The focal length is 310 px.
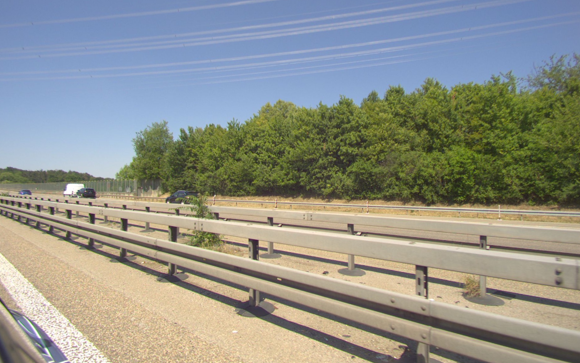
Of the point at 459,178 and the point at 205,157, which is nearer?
the point at 459,178

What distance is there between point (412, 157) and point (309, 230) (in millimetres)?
22657

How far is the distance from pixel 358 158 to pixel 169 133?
3911 cm

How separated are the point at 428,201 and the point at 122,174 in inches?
2494

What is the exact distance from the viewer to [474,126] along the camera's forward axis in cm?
3021

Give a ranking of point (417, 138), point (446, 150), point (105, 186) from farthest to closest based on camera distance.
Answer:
point (105, 186) → point (417, 138) → point (446, 150)

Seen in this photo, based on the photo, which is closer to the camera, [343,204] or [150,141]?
[343,204]

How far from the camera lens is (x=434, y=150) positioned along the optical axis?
3220 cm

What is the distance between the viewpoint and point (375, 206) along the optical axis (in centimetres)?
2860

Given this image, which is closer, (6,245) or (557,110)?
(6,245)

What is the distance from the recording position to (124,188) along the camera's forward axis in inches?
2328

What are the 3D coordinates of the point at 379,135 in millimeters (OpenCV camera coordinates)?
(9877, -4917, 34468)

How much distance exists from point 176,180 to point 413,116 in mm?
36840

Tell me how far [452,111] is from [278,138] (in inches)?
817

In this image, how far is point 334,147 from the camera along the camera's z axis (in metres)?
35.8

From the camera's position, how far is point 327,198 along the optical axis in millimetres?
36525

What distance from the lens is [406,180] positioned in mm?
32128

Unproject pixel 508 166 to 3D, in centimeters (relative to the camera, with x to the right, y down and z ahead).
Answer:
(1890, -122, 2718)

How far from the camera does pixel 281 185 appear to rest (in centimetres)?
3893

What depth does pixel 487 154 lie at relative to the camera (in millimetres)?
29140

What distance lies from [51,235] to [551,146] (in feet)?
113

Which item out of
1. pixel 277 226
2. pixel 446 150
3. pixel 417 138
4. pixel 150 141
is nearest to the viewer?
pixel 277 226

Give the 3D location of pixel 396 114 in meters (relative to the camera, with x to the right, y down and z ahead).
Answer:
(13.00, -7.93, 38.17)
